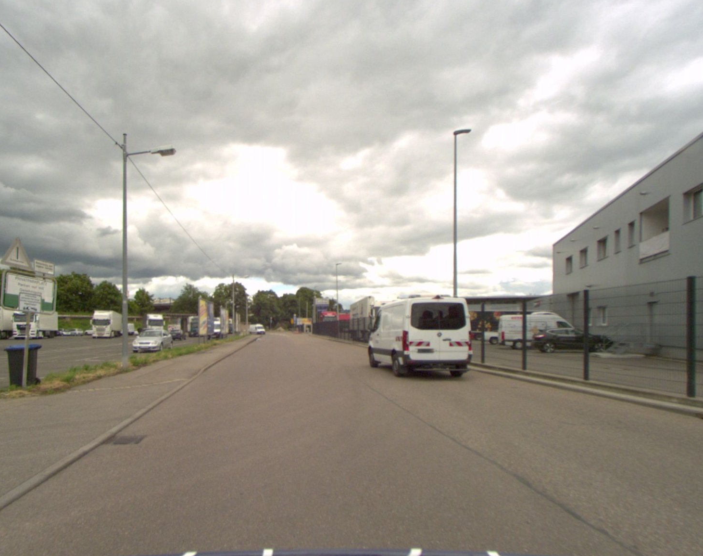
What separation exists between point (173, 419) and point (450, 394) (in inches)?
254

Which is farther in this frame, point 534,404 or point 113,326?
point 113,326

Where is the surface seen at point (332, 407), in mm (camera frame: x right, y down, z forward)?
(-442, 2648, 8750)

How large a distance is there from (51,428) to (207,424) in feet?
8.65

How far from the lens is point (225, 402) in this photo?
9.40 m

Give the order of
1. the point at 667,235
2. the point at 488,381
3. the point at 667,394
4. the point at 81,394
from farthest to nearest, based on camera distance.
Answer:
1. the point at 667,235
2. the point at 488,381
3. the point at 667,394
4. the point at 81,394

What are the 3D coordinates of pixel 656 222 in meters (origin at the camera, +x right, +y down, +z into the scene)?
(16.01, -2.73, 28.07)

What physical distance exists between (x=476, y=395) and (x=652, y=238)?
21648mm

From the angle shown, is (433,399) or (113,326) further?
(113,326)

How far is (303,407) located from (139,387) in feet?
17.9

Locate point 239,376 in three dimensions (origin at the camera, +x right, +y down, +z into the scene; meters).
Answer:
(-3.80, 3.28, 13.87)

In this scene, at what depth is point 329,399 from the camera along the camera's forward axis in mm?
9526

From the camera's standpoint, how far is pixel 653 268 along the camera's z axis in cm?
2658

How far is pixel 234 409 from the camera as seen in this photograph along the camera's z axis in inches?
339

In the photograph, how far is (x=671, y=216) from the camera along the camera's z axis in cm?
2798

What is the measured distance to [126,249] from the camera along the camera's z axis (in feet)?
46.1

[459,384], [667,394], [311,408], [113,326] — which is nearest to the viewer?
[311,408]

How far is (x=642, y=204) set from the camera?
28225 millimetres

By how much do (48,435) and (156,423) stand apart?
6.01ft

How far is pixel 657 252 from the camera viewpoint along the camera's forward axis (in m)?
26.2

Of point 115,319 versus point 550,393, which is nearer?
point 550,393

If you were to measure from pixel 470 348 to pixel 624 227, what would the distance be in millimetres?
23638

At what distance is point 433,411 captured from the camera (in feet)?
28.2
